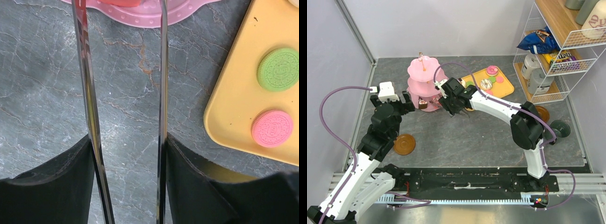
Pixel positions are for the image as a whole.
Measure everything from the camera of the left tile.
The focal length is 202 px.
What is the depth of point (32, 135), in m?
0.23
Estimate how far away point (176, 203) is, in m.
0.11
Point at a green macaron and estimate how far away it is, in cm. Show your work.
Location: (280, 69)
Opposite edges: (280, 48), (280, 91)
Apparent size = 91 - 48 = 43 px
Actual size ~ 4.4 cm
Distance from the camera = focal length * actual size / apparent size = 202 * 4.4 / 43 = 20.7 cm
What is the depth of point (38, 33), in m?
0.20
